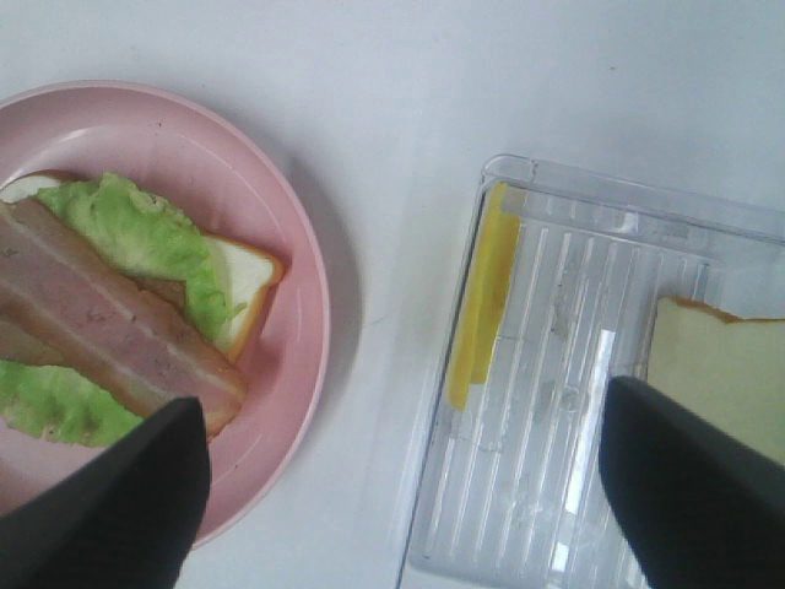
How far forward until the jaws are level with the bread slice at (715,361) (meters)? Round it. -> 0.11
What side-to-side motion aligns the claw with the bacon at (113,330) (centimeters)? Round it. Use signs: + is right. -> -12
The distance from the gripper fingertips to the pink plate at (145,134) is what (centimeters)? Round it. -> 22
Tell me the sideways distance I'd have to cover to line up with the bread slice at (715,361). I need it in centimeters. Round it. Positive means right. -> 13
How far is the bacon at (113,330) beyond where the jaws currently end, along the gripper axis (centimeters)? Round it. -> 14
